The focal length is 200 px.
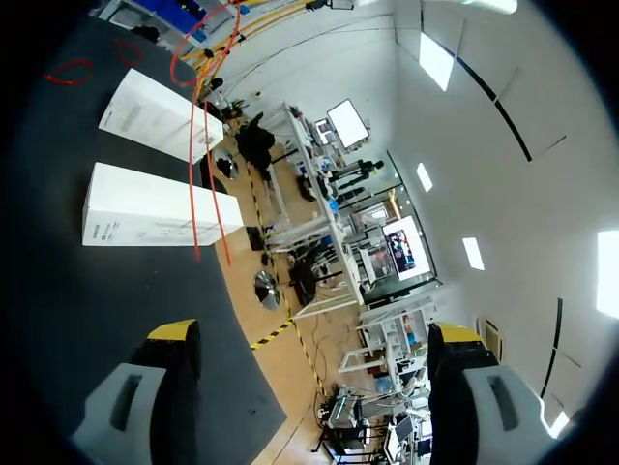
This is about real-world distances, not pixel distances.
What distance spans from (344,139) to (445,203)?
8.598ft

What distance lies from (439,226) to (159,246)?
16.639ft

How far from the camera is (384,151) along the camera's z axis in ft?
18.412

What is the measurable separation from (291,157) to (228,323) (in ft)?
12.707

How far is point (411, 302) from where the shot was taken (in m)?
4.052

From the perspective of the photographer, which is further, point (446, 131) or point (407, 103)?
point (407, 103)

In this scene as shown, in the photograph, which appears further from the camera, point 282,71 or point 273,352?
point 282,71

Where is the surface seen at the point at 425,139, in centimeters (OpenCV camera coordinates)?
(210.6, -185.1, 316.1)

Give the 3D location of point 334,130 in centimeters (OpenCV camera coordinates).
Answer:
(24.7, -135.0, 232.6)

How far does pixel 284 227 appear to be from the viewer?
2243 mm

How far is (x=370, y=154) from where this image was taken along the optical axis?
559.9 cm

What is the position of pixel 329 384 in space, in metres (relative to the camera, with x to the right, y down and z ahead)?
(0.181, 1.812, 2.044)

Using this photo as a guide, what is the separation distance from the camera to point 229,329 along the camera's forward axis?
35.8 cm

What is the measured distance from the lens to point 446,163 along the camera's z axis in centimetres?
276.5

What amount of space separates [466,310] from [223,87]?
604.6cm

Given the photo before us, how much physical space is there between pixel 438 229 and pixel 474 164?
2.632m

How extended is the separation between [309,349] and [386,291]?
13.555 feet

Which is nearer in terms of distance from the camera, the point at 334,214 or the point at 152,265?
the point at 152,265

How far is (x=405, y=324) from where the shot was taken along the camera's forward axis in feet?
12.514

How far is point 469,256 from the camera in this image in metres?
2.950

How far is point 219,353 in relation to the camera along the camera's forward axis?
308 mm

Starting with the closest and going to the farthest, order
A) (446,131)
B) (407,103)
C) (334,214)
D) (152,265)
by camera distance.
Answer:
(152,265)
(334,214)
(446,131)
(407,103)

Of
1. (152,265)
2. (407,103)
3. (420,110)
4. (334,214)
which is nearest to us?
(152,265)
